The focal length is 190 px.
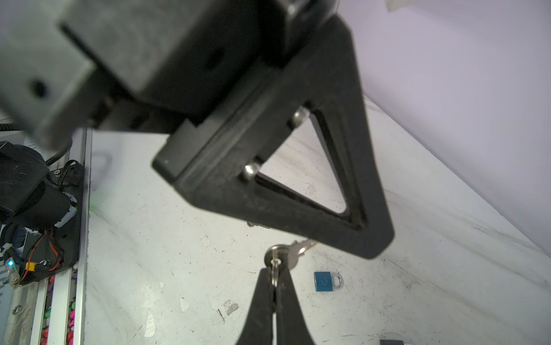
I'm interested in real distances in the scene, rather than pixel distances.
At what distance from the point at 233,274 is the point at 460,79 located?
0.559 meters

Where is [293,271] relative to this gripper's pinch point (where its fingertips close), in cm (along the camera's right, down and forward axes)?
(3.6, 10.6, 21.6)

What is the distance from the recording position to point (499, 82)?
1.133 ft

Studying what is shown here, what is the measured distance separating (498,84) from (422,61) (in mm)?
144

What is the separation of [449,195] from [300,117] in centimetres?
49.8

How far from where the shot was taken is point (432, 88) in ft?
1.454

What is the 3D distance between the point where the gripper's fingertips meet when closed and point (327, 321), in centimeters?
25.3

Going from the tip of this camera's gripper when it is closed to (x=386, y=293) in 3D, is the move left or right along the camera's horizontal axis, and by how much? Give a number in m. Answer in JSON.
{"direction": "right", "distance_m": 0.179}

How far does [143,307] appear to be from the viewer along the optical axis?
277 mm

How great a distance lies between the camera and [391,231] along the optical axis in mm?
79

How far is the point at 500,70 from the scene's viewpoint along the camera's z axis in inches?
13.39

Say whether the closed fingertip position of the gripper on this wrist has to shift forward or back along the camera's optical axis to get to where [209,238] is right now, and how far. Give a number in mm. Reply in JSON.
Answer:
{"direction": "forward", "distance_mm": 240}

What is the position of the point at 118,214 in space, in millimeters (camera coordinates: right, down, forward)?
(-279, 80, 350)

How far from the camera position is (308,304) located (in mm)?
287

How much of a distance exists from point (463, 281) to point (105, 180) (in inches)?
26.21

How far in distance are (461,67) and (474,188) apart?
0.244 metres

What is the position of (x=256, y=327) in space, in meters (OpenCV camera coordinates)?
(-0.005, 0.047, 0.061)

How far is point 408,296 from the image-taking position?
0.977 ft

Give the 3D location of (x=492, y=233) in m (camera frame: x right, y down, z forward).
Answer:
(0.408, 0.115, 0.358)

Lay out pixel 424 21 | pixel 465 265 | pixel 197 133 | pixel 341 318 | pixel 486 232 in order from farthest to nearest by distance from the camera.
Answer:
1. pixel 424 21
2. pixel 486 232
3. pixel 465 265
4. pixel 341 318
5. pixel 197 133

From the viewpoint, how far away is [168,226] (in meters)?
0.341

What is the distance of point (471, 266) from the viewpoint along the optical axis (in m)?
0.326

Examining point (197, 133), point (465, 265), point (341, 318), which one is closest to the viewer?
point (197, 133)

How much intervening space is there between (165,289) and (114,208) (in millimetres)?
177

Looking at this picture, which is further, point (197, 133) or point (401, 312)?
point (401, 312)

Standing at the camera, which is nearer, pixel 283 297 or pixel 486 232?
pixel 283 297
